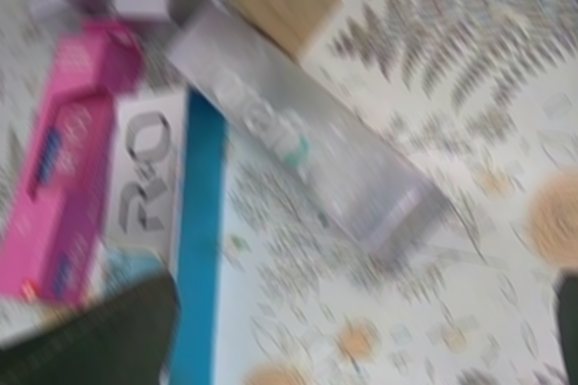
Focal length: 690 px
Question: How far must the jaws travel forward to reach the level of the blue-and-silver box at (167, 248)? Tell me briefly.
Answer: 119 millimetres.

